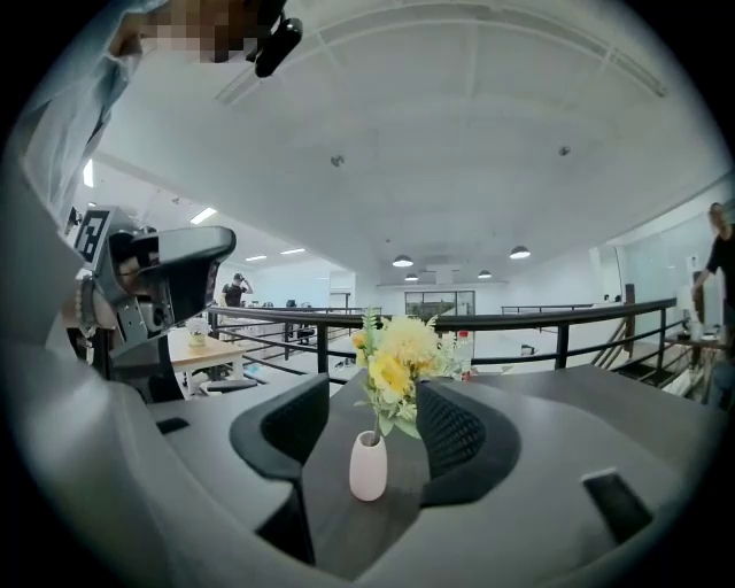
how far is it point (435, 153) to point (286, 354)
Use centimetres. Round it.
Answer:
421 centimetres
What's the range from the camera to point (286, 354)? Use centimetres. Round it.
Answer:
266 centimetres
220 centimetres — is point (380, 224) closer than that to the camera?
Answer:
no
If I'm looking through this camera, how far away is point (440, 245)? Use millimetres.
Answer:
5601 millimetres
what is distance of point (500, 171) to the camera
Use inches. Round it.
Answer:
95 inches
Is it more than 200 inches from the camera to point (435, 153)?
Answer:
no
